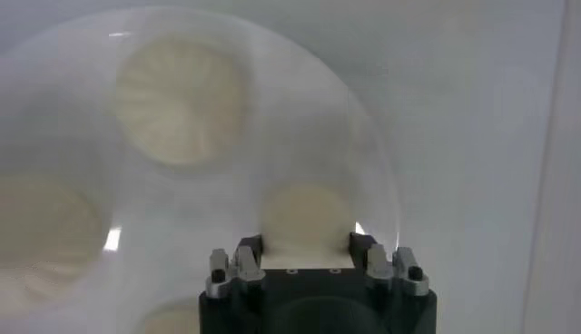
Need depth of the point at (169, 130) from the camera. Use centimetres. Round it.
Looks like 20 centimetres.
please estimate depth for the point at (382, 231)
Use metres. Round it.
The depth is 0.26 metres.
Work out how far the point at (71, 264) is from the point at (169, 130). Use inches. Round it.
approx 4 inches
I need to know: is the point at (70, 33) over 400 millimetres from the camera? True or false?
false
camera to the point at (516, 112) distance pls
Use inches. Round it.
12 inches, roughly.
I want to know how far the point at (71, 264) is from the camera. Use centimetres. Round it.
That's 20 centimetres.
